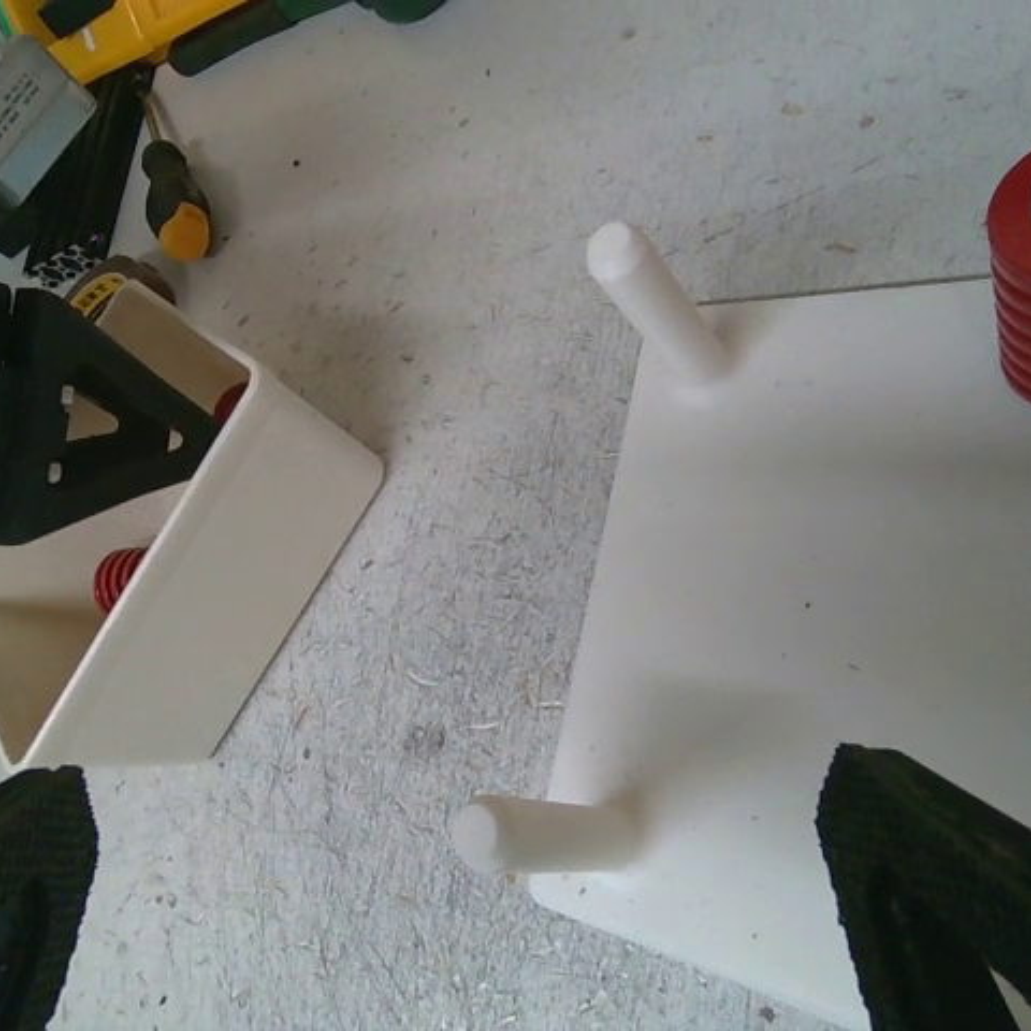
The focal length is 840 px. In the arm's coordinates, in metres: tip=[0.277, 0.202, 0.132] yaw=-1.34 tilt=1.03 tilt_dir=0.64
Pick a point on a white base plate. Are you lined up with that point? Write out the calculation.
White base plate: at (860, 546)
Going straight down, the gripper lands at: (731, 846)
Error right in the picture ≈ 0.036 m
Error up in the picture ≈ 0.066 m
Picture right, in the arm's axes = (cos(yaw), sin(yaw)) = (cos(-1.34), sin(-1.34)) = (0.229, -0.973)
Picture up, in the arm's axes = (-sin(yaw), cos(yaw)) = (0.973, 0.229)
Move = error right × picture right + error up × picture up = 0.036 × (0.229, -0.973) + 0.066 × (0.973, 0.229) = (0.072, -0.020) m
Target = tip + move = (0.277, 0.202) + (0.072, -0.020) = (0.349, 0.182) m
Length of the move = √(0.072² + (-0.020)²) = 0.075 m
Lined up (within 0.02 m)? 0.075 ≥ 0.02, so no
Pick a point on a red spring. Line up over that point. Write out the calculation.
Red spring: at (110, 568)
Going straight down, the gripper lands at: (731, 846)
Error right in the picture ≈ -0.220 m
Error up in the picture ≈ 0.106 m
Picture right, in the arm's axes = (cos(yaw), sin(yaw)) = (cos(-1.34), sin(-1.34)) = (0.229, -0.973)
Picture up, in the arm's axes = (-sin(yaw), cos(yaw)) = (0.973, 0.229)
Move = error right × picture right + error up × picture up = -0.220 × (0.229, -0.973) + 0.106 × (0.973, 0.229) = (0.053, 0.238) m
Target = tip + move = (0.277, 0.202) + (0.053, 0.238) = (0.330, 0.440) m
Length of the move = √(0.053² + 0.238²) = 0.244 m
Lined up before moving (within 0.02 m)? 0.244 ≥ 0.02, so no
